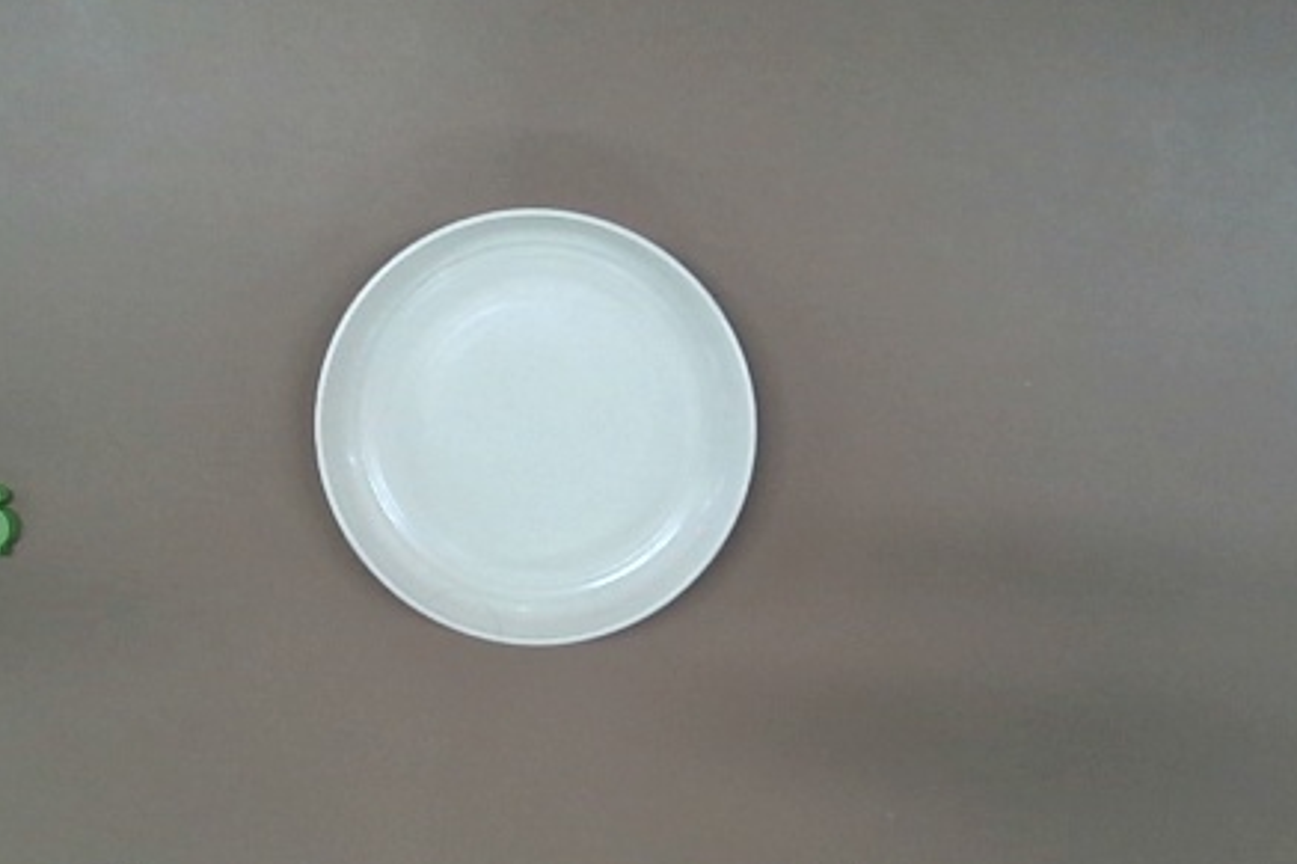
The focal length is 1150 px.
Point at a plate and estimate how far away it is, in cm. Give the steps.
Pixel: (535, 414)
Opposite edges: (316, 426), (755, 426)
Size in pixels = 755 - 316 = 439 px
True size ≈ 19.9 cm
Depth = focal length * true size / size in pixels = 1150 * 19.9 / 439 = 52.1 cm
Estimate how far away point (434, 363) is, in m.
0.53
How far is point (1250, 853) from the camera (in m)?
0.57
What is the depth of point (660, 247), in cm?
50.2
